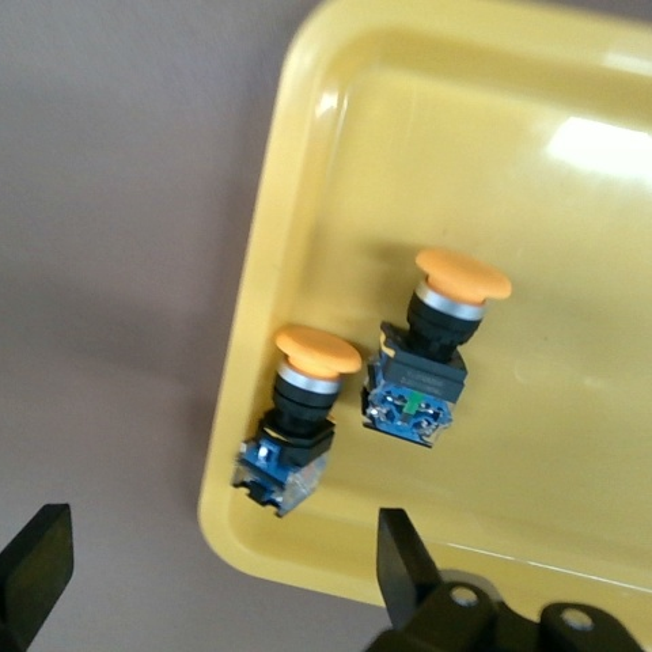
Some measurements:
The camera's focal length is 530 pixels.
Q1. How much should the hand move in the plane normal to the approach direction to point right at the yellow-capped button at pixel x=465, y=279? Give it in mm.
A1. Right 89 mm / up 74 mm.

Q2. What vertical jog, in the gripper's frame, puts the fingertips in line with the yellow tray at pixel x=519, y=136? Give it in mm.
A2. Up 130 mm.

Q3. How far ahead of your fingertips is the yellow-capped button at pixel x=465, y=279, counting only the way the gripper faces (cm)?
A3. Roughly 4.8 cm.

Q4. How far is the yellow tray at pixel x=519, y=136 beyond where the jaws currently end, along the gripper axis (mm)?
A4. Roughly 60 mm.

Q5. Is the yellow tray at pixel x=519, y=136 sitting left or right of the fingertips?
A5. Right.

